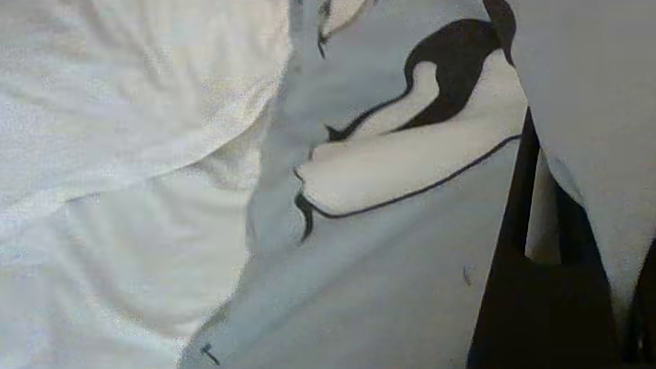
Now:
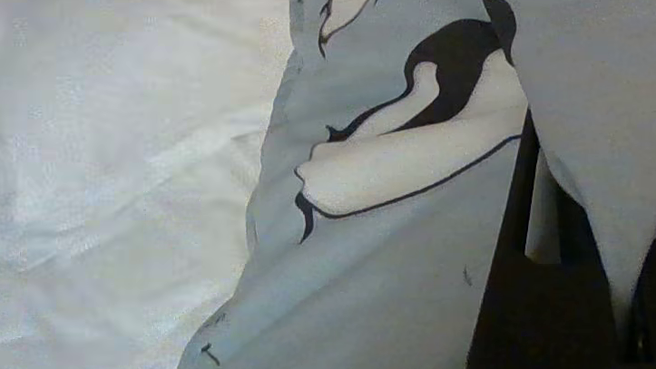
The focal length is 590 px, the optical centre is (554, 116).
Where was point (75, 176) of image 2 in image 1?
out of view
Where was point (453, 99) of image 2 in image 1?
moved
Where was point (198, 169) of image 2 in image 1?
[25, 239]
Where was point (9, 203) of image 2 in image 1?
out of view
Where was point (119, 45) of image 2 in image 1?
out of view
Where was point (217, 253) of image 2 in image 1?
[27, 329]
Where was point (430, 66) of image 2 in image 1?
moved
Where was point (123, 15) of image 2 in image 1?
out of view
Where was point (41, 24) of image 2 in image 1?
out of view
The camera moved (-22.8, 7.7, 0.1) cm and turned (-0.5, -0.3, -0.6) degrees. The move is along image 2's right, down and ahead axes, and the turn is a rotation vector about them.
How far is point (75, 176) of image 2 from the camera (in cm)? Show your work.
Match in image 1: out of view, so can't triangulate
Depth by eye ~ 75.7 cm
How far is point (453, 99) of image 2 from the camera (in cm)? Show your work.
Match in image 1: it moved, so can't triangulate
Depth by eye ~ 16.2 cm
